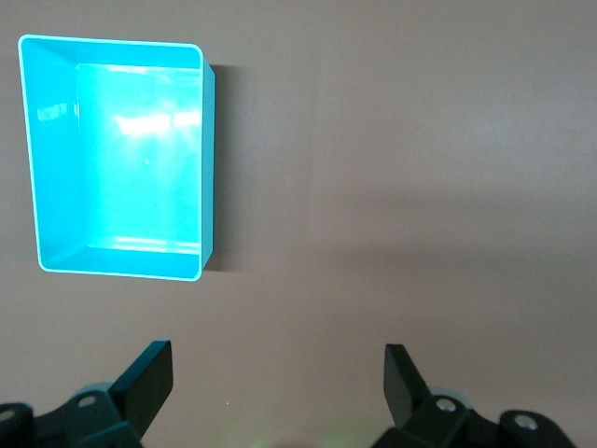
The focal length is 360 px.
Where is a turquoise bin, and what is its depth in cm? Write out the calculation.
Pixel: (48, 159)
Edges: (114, 275), (116, 41)
Size in the image = sqrt((116 - 114)**2 + (275 - 41)**2) = 234 px
Actual size ~ 32.5 cm
Distance = focal length * actual size / size in the image = 360 * 32.5 / 234 = 50.0 cm
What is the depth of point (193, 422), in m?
0.69
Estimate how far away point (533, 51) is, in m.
0.55
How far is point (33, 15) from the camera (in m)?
0.55
